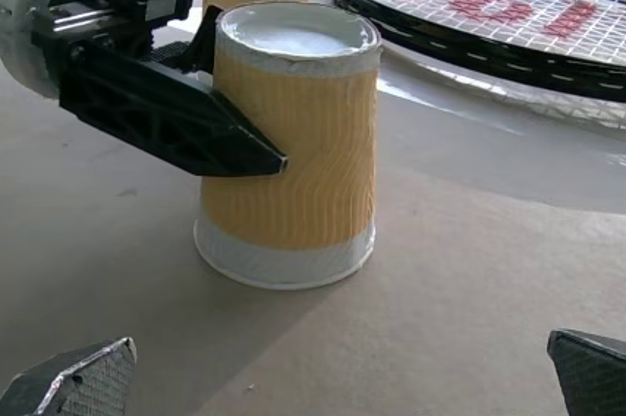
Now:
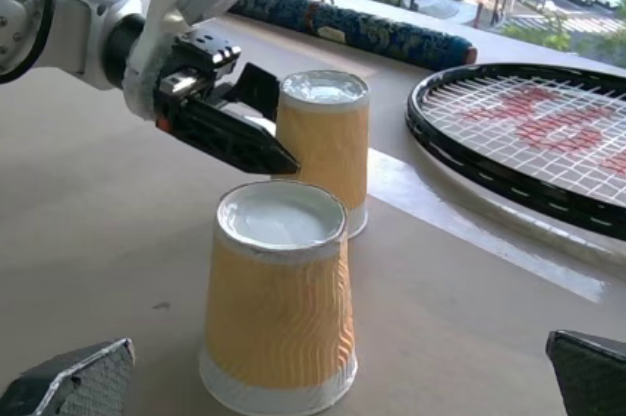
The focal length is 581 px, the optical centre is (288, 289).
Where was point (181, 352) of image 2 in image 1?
[168, 236]
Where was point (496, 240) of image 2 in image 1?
[464, 105]
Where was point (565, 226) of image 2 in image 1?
[523, 88]
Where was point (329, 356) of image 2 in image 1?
[360, 205]
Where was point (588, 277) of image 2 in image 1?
[560, 131]
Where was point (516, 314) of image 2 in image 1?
[509, 167]
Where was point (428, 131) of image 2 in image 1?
[368, 6]
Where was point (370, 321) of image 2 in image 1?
hidden
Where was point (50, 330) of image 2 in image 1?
out of view
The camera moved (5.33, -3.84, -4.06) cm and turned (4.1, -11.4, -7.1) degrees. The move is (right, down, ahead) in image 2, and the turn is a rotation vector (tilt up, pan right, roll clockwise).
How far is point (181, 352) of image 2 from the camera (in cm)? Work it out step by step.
Match in image 1: (168, 236)
Lens distortion: small
Corrected for the turn = (168, 236) rotated by (-4.1, 11.4, 7.1) degrees = (290, 271)
Shift in x = 290 - 181 = 109 px
Pixels from centre = 290 - 288 = 2 px
Depth = (focal length × move right - pixels from centre × move ahead) / shift = (581 × 5.33 - 2 × (-4.06)) / 109 = (3096.73 - (-8.12)) / 109 = 3104.85 / 109 = 28.5 cm
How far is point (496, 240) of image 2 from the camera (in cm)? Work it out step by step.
Match in image 1: (464, 105)
Lens distortion: small
Corrected for the turn = (464, 105) rotated by (-4.1, 11.4, 7.1) degrees = (616, 168)
Shift in x = 616 - 496 = 120 px
Pixels from centre = 616 - 288 = 328 px
Depth = (focal length × move right - pixels from centre × move ahead) / shift = (581 × 5.33 - 328 × (-4.06)) / 120 = (3096.73 - (-1331.68)) / 120 = 4428.41 / 120 = 36.9 cm
